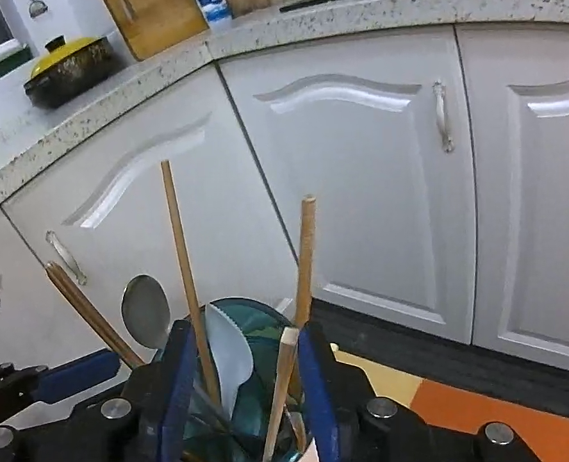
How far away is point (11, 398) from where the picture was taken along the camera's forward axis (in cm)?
15.9

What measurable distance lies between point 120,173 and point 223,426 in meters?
0.464

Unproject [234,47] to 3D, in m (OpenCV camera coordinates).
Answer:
(-0.079, -0.315, 0.621)

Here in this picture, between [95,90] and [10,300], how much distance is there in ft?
1.712

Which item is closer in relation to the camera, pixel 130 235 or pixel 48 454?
pixel 48 454

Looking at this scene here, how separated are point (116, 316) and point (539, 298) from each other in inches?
29.45

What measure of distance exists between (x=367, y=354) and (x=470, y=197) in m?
0.495

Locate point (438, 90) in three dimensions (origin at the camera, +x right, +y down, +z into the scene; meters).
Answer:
(0.212, -0.188, 0.484)

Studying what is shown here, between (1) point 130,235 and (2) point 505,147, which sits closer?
(2) point 505,147

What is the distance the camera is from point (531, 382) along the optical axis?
0.686 metres

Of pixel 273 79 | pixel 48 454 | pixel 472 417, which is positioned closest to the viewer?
pixel 48 454

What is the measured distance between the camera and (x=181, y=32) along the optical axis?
0.902 m

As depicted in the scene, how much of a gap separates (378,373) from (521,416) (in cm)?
13.7

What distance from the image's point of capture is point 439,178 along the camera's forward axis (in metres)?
0.588

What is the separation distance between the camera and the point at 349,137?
64.4 centimetres

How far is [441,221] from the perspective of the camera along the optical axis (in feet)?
2.094

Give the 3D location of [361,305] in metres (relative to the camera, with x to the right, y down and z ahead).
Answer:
(0.186, 0.178, 0.931)

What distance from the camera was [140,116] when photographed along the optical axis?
59.8 centimetres

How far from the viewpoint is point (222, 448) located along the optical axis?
246 millimetres

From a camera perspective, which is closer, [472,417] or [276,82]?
[472,417]

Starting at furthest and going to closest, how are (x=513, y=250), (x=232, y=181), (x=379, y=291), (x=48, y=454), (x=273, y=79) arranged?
(x=379, y=291)
(x=232, y=181)
(x=273, y=79)
(x=513, y=250)
(x=48, y=454)

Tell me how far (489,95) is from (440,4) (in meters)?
0.137

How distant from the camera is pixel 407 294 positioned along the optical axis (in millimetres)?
821
